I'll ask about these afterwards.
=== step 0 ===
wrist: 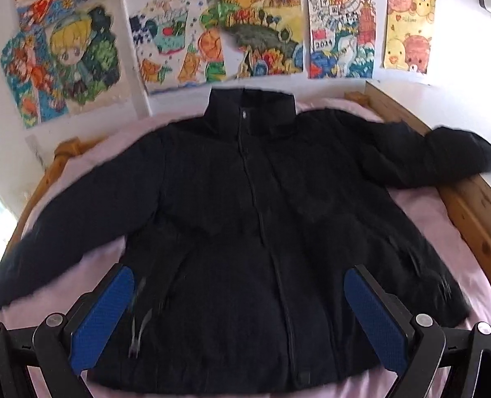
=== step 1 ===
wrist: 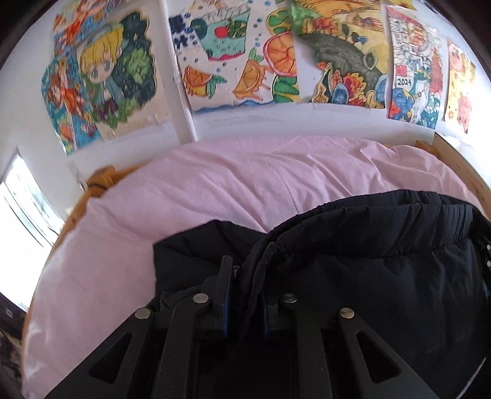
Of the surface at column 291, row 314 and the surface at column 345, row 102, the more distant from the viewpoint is the surface at column 345, row 102.
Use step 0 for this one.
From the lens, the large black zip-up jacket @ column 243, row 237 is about 411 mm away.
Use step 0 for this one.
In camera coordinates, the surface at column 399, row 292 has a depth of 271 mm.
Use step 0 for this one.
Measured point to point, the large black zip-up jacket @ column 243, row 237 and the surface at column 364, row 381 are 286 mm apart.
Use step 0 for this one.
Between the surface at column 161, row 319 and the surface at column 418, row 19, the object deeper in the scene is the surface at column 418, row 19.
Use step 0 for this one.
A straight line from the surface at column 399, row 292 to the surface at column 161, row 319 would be 297 mm long.
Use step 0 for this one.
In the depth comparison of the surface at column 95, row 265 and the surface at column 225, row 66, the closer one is the surface at column 95, row 265.
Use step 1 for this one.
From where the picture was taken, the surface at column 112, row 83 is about 330 mm away.
